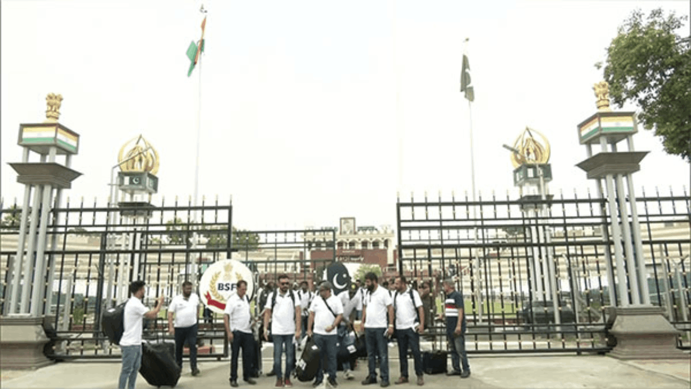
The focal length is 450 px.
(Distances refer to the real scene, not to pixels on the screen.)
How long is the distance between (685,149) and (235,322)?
1311cm

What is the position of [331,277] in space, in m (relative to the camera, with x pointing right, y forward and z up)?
(-0.28, 9.16, -1.71)

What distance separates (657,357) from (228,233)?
9.57m

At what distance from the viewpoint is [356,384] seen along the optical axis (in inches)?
314

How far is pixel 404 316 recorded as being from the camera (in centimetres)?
795

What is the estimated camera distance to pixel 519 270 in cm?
1139

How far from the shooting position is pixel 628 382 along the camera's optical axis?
7.68 meters

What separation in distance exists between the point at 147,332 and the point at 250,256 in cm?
4245

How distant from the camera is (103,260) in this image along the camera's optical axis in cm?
1036

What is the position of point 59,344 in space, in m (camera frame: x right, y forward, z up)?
(-6.80, 10.58, -3.56)

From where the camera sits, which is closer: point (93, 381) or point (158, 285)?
point (93, 381)

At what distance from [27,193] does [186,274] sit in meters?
4.21

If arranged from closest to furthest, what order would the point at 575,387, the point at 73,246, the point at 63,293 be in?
the point at 575,387, the point at 63,293, the point at 73,246

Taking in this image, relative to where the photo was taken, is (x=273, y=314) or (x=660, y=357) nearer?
(x=273, y=314)

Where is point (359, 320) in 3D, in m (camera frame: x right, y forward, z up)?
(0.37, 11.49, -3.26)

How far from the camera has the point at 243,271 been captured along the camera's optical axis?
9.29m

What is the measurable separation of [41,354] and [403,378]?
25.5 feet

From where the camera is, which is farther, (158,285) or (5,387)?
(158,285)

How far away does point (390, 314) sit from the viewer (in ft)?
25.6

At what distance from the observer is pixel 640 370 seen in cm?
855

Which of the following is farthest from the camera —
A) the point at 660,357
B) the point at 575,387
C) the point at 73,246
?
the point at 73,246

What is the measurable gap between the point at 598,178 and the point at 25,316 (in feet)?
44.1

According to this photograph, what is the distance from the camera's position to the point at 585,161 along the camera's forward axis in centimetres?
1074
